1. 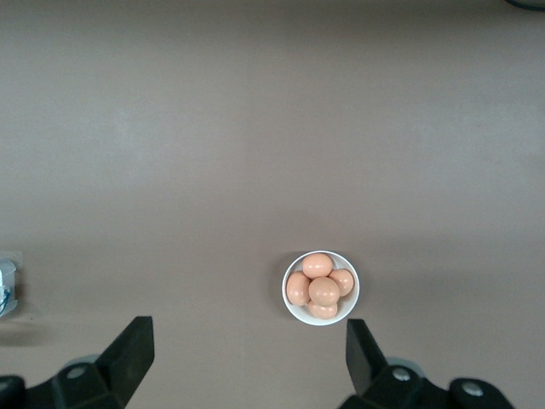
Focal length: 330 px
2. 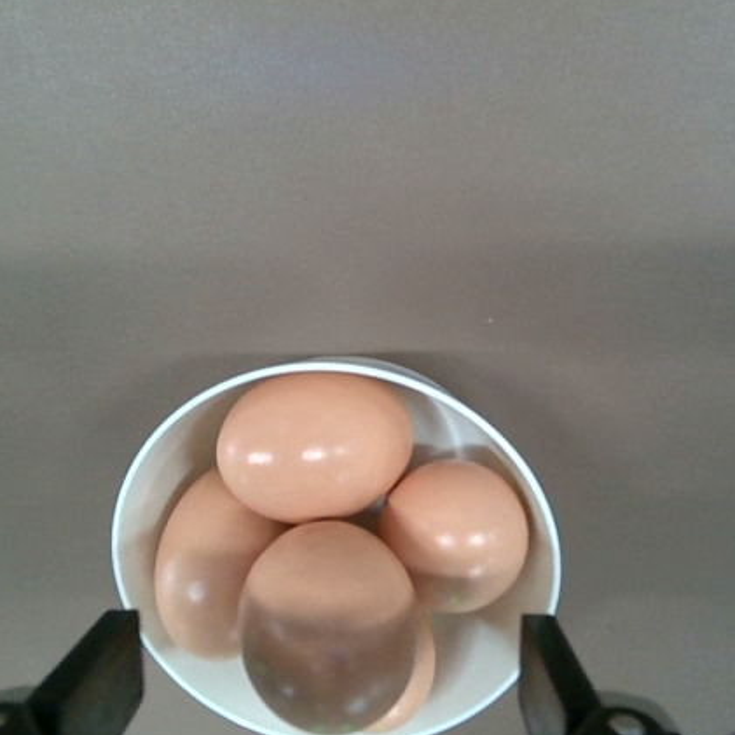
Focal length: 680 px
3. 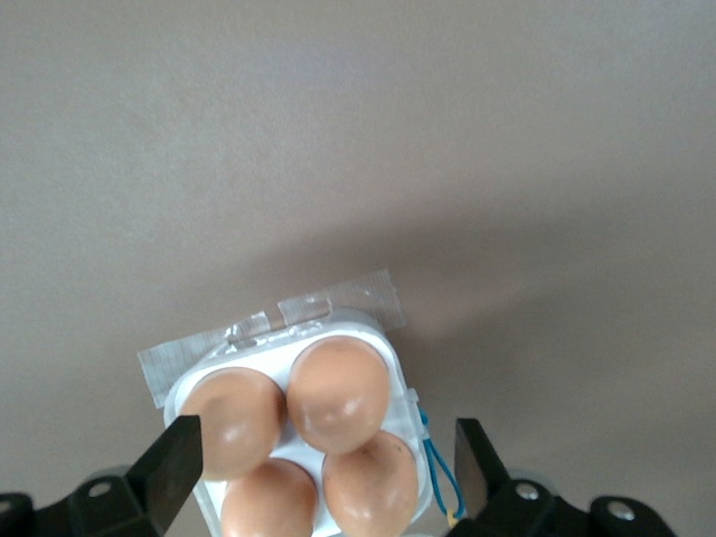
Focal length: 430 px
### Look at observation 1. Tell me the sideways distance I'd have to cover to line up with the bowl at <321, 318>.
Right: 3.4 inches

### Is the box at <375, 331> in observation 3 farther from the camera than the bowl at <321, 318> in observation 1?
No

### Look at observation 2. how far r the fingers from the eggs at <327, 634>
0.6 inches

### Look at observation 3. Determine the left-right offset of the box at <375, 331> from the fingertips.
Right: 0.7 inches

